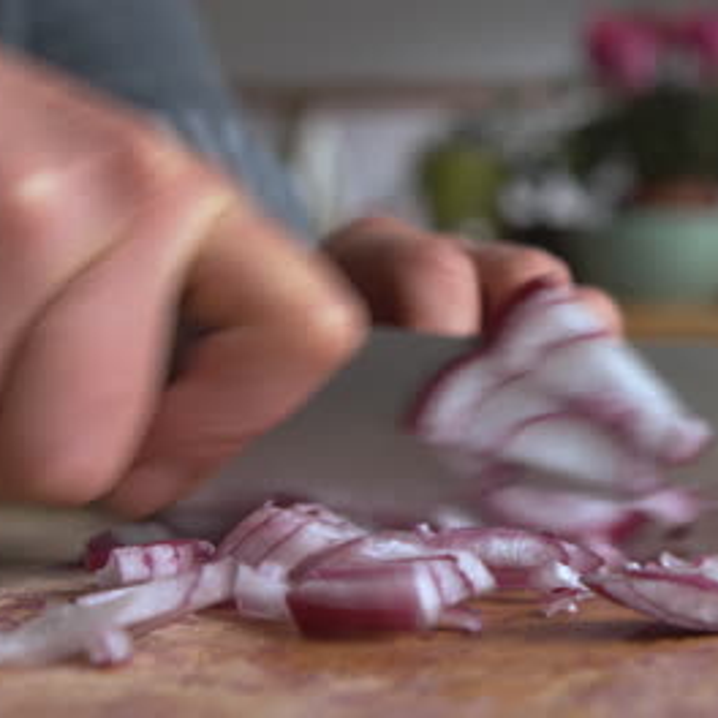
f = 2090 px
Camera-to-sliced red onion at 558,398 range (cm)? about 43.4cm
